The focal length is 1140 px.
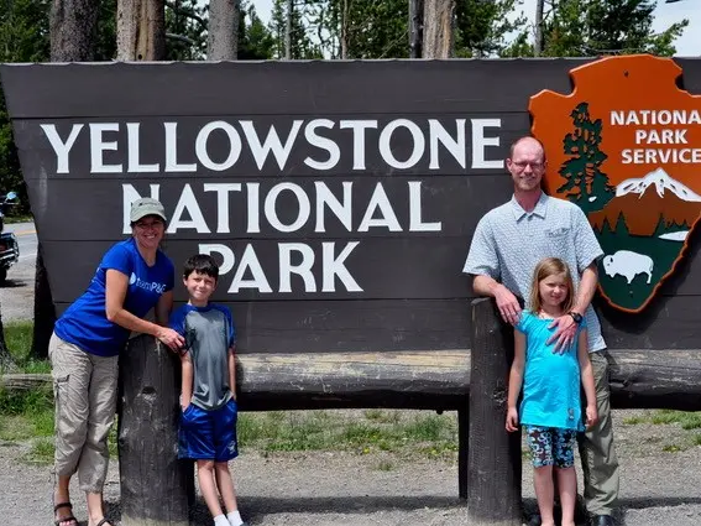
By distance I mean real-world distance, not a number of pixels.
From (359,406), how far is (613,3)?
4113 centimetres

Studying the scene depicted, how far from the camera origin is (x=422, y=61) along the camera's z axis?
5.56 metres

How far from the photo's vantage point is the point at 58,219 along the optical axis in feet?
18.3

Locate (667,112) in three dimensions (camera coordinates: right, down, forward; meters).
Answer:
(1.54, -0.73, 5.56)

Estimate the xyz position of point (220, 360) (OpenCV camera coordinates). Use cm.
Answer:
(-61, 46, 536)

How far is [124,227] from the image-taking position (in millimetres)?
5595

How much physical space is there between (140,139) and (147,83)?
27 cm

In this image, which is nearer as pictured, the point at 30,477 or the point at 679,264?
the point at 679,264

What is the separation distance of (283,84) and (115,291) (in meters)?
1.30

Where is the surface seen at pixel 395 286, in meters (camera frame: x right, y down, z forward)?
(0.22, 0.12, 5.64)

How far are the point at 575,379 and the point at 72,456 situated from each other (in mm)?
2389

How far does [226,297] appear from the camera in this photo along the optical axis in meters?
5.62

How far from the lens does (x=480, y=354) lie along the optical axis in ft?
17.9

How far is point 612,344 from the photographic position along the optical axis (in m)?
5.68

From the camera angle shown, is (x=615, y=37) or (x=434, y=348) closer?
(x=434, y=348)

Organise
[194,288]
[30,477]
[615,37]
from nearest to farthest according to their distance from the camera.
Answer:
[194,288] → [30,477] → [615,37]

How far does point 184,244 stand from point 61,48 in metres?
6.86

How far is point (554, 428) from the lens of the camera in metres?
5.23

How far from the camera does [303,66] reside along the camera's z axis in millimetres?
5564

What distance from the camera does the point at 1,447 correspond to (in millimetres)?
8137

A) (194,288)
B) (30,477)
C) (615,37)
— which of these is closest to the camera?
(194,288)

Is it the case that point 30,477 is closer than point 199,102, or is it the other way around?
point 199,102

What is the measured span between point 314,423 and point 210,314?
3.90 m
